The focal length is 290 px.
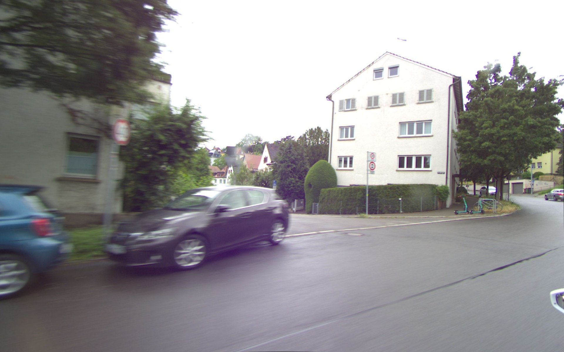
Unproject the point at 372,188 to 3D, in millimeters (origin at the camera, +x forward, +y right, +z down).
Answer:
(21451, 6578, 717)

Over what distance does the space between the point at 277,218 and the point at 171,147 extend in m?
5.36

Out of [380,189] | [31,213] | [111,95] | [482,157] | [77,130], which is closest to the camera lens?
[31,213]

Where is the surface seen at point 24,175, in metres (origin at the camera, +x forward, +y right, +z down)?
(8.67, -7.77, -0.08)

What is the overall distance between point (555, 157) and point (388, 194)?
6648cm

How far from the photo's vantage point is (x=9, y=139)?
852cm

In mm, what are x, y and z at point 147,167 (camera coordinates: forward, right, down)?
(10152, -4802, -378)

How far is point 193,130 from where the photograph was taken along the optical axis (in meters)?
10.5

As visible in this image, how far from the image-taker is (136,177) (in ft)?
33.5

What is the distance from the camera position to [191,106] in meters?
10.5

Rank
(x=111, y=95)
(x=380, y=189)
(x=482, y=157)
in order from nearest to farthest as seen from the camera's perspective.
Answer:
(x=111, y=95), (x=380, y=189), (x=482, y=157)

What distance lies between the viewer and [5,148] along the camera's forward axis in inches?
334

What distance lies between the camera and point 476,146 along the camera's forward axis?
72.6 feet

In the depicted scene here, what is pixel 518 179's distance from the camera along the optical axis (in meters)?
60.7

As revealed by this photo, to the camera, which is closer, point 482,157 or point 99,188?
point 99,188

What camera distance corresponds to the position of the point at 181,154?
36.9 feet

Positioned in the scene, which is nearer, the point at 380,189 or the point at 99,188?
the point at 99,188

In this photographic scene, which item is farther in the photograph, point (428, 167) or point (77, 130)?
point (428, 167)

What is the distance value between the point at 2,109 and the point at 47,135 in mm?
1225

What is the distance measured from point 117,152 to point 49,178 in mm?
2014

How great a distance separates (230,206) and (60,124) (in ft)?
22.1

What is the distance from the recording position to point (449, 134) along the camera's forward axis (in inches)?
915

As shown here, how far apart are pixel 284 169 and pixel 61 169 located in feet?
83.0
